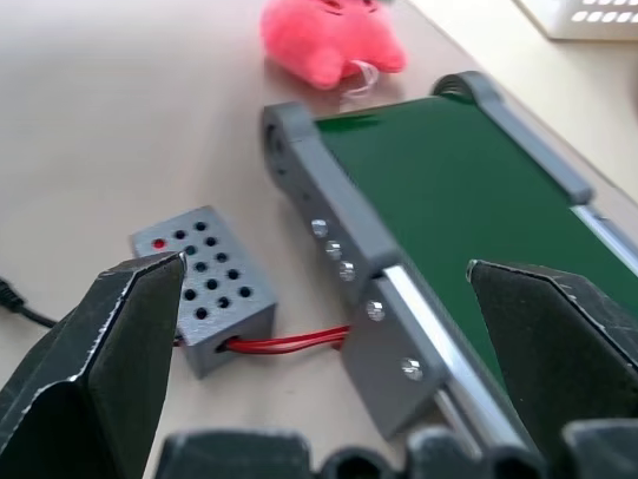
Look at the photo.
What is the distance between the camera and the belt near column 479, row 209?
19.3cm from the camera.
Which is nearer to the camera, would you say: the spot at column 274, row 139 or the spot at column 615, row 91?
Should be the spot at column 274, row 139.
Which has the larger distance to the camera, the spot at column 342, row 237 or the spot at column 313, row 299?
The spot at column 313, row 299 is farther.
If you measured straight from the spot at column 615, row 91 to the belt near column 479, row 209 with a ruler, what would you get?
Estimated: 28.6cm.
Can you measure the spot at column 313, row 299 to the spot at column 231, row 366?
I'd say 5.0cm.
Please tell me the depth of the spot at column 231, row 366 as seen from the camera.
I'd estimate 19.9cm.
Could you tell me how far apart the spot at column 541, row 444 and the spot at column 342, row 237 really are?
Around 10.8cm, point to point.
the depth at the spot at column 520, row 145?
22.3cm, roughly.
